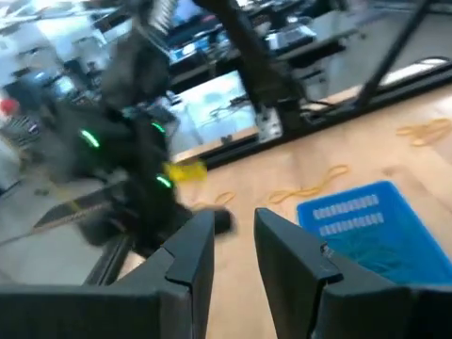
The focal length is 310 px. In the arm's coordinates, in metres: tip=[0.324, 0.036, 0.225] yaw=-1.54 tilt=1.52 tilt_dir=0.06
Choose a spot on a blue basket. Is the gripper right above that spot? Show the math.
Blue basket: pixel (369, 225)
Spot straight below the gripper: below the picture
Error right in the picture ~ 0.104 m
Error up in the picture ~ 0.224 m
Picture right, in the arm's axes = (cos(yaw), sin(yaw)) = (cos(-1.54), sin(-1.54)) = (0.031, -1.000)
Picture up, in the arm's axes = (-sin(yaw), cos(yaw)) = (1.000, 0.031)
Move = error right * picture right + error up * picture up = 0.104 * (0.031, -1.000) + 0.224 * (1.000, 0.031) = (0.227, -0.097) m
Goal = tip + move = (0.324, 0.036) + (0.227, -0.097) = (0.551, -0.061) m
Length of the move = sqrt(0.227**2 + (-0.097)**2) = 0.247 m
Lined up (within 0.02 m)? 0.247 >= 0.02, so no
